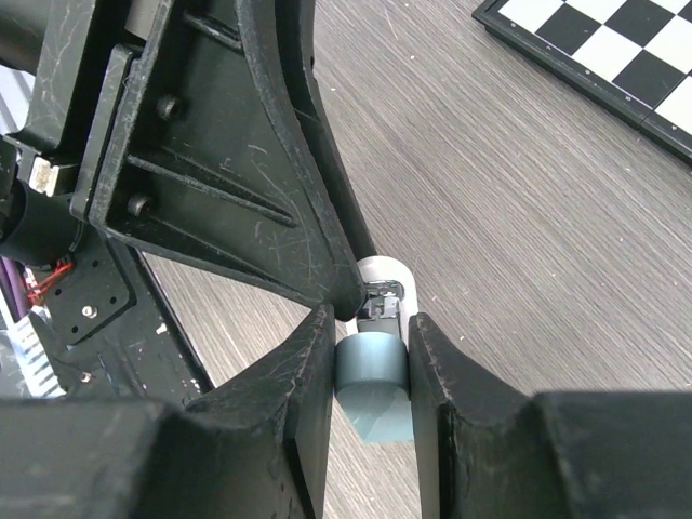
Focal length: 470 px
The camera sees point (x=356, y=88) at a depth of 401 mm.
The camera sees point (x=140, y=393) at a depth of 376 mm.
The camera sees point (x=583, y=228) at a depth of 319 mm.
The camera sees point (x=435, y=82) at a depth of 382 mm.
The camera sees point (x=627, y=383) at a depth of 286 mm.
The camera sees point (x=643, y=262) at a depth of 302 mm.
